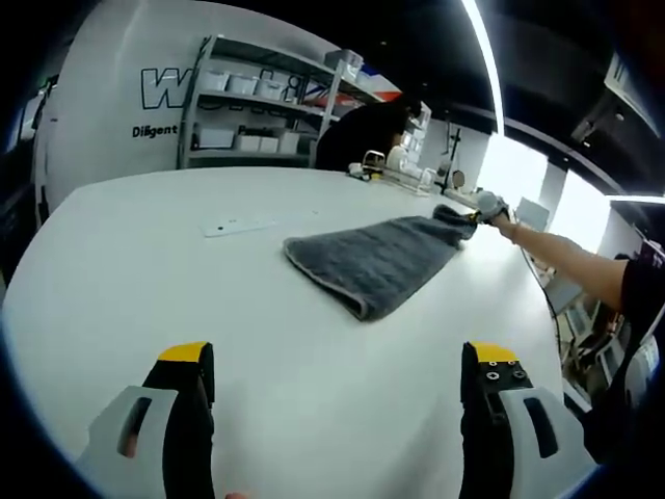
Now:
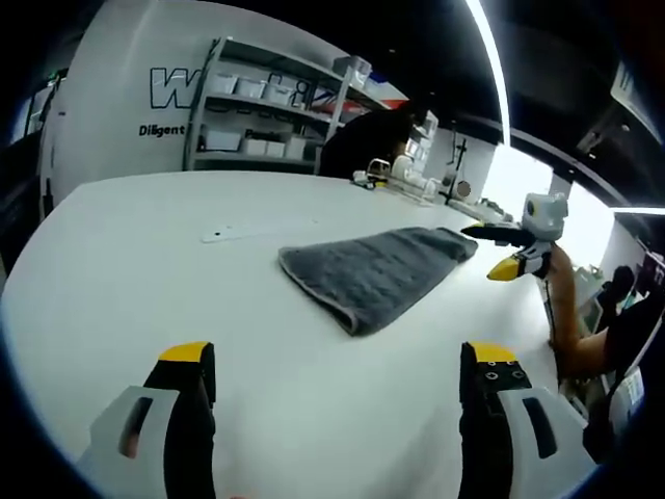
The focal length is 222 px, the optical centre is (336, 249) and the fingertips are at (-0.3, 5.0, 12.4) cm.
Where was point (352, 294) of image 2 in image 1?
[359, 281]
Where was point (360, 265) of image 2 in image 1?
[363, 253]
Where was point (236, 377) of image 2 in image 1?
[236, 371]
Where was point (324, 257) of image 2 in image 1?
[328, 246]
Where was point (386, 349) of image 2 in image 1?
[391, 336]
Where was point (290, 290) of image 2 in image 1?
[296, 279]
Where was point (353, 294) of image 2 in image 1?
[360, 281]
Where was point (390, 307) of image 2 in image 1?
[395, 292]
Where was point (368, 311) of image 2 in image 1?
[375, 296]
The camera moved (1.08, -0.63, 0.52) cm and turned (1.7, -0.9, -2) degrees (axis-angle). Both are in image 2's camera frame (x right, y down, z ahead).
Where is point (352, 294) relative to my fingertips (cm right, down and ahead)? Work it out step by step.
Match in image 1: (359, 281)
Lens distortion: small
Corrected for the turn = (359, 281) rotated by (-1.7, 0.9, 2) degrees = (361, 289)
Parallax in x = 361 − 352 = 9 px, too small to triangulate
Depth by eye ≈ 27.1 cm
Right of the camera = (x − centre x) × depth ÷ focal length = (352 − 336) × 27.1 ÷ 222 = 2.0 cm
Down from the camera = (y − centre y) × depth ÷ focal length = (294 − 249) × 27.1 ÷ 222 = 5.5 cm
From the fingertips = (right, down, depth) − fingertips = (2.0, 5.5, 27.1) − (-0.3, 5.0, 12.4) = (2.3, 0.5, 14.7) cm
Between the fingers? no
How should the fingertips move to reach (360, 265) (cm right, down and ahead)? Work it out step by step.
Match in image 1: (363, 253)
Lens distortion: small
Corrected for the turn = (363, 253) rotated by (-1.7, 0.9, 2) degrees = (366, 261)
Parallax in x = 366 − 360 = 6 px, too small to triangulate
Depth by eye ≈ 35.0 cm
Right of the camera = (x − centre x) × depth ÷ focal length = (360 − 336) × 35.0 ÷ 222 = 3.8 cm
Down from the camera = (y − centre y) × depth ÷ focal length = (265 − 249) × 35.0 ÷ 222 = 2.5 cm
From the fingertips = (right, down, depth) − fingertips = (3.8, 2.5, 35.0) − (-0.3, 5.0, 12.4) = (4.1, -2.5, 22.6) cm
Between the fingers? no
